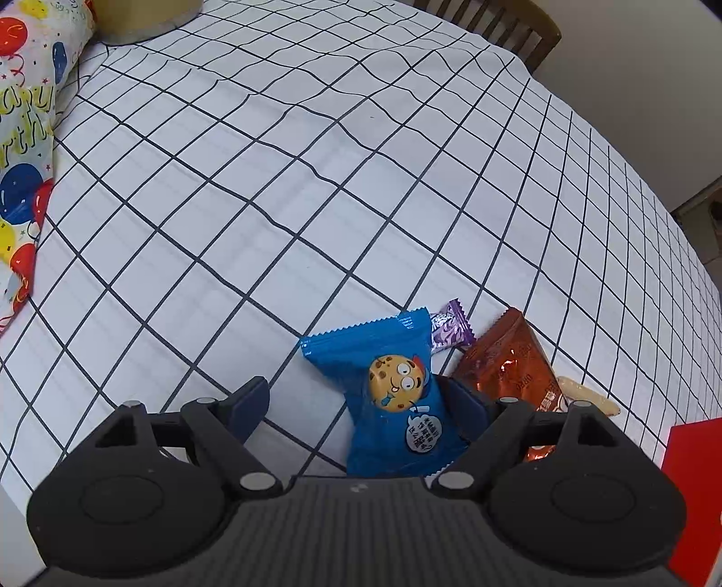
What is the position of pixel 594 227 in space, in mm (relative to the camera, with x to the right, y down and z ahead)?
(230, -72, 265)

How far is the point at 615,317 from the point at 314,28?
1.356 ft

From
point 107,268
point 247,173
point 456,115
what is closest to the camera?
point 107,268

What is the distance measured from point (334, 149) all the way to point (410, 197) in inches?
2.45

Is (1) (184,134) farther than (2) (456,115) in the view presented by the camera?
No

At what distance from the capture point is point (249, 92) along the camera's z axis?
220 millimetres

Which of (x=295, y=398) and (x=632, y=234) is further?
(x=632, y=234)

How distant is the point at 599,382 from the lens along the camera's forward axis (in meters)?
0.21

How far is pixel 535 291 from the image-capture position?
220 millimetres

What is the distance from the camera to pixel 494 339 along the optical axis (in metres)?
0.17

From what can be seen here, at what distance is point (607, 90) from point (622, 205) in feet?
2.52

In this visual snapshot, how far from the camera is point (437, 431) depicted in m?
0.14

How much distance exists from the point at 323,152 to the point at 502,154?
0.16m

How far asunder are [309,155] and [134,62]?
23.1 centimetres

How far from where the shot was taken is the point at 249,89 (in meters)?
0.22

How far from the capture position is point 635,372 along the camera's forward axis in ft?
0.74

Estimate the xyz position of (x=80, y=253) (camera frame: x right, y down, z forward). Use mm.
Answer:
(-171, -30, 155)

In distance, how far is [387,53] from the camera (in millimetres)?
271

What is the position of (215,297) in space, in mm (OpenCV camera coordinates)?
(-76, -2, 168)

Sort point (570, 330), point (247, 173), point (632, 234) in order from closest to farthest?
point (247, 173) < point (570, 330) < point (632, 234)

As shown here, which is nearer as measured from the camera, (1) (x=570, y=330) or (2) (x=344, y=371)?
(2) (x=344, y=371)

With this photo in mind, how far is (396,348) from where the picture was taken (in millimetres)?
148

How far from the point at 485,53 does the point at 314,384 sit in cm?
41.6
